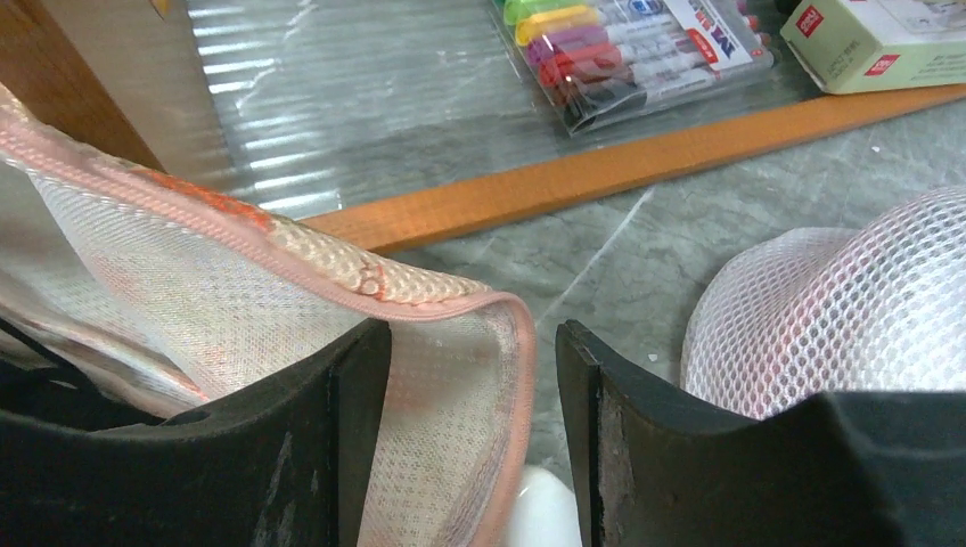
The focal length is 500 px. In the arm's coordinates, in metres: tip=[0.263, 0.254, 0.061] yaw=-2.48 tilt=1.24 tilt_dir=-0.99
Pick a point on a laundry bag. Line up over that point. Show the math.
Laundry bag: pixel (162, 321)
Going straight down, the gripper lands at: (447, 364)
Gap right in the image ≈ -0.091 m
Gap up in the image ≈ 0.002 m
Image right, in the arm's axes = (cos(yaw), sin(yaw)) = (cos(-2.48), sin(-2.48)) = (-0.789, -0.614)
Image up, in the arm's axes = (-sin(yaw), cos(yaw)) = (0.614, -0.789)
Move = gap right × image right + gap up × image up = -0.091 × (-0.789, -0.614) + 0.002 × (0.614, -0.789) = (0.073, 0.054) m
Goal = tip + move = (0.263, 0.254) + (0.073, 0.054) = (0.336, 0.308) m
Length of the move = √(0.073² + 0.054²) = 0.091 m
Already lined up (within 0.02 m)? 0.091 ≥ 0.02, so no
